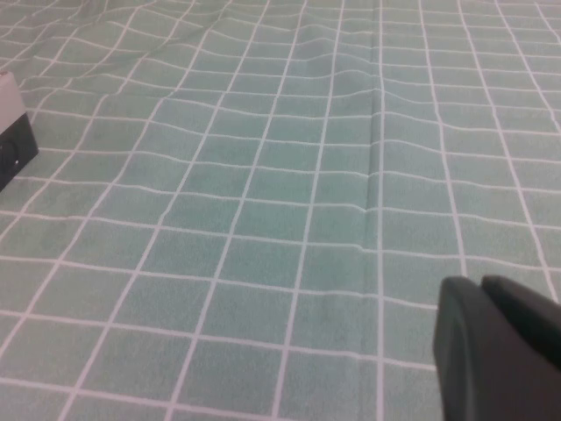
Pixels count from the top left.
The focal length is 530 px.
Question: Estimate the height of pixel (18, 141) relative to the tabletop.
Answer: It's 1.8 cm up.

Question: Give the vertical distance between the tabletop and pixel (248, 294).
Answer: Its height is 0.0 cm.

